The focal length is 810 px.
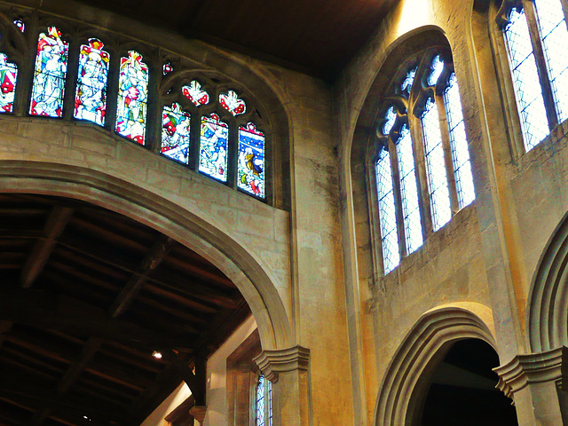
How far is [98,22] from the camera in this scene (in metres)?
9.37

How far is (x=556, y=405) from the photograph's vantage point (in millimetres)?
5871

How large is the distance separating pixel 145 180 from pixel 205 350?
4867 mm

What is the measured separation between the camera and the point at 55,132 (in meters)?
8.32

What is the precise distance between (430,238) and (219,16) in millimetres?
3732

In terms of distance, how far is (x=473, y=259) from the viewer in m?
7.18

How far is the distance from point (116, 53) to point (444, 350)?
16.4 ft

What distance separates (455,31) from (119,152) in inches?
144

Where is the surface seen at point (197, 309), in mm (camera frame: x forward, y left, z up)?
(12461, 1331, -1482)

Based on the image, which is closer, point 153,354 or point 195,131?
point 195,131

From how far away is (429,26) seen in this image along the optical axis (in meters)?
8.34

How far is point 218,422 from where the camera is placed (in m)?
11.6

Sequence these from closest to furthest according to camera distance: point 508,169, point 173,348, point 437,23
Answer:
1. point 508,169
2. point 437,23
3. point 173,348

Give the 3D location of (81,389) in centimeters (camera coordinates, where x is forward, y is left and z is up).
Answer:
(1623, 406, -353)

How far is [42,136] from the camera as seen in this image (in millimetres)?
8242

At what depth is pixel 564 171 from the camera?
629 centimetres

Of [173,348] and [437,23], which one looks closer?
[437,23]

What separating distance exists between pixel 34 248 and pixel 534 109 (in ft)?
24.6

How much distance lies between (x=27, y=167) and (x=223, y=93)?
2794 millimetres

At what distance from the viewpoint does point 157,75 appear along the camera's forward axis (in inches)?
375

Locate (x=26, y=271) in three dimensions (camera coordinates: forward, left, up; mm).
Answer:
(12078, 3845, -867)

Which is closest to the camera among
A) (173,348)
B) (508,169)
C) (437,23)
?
(508,169)
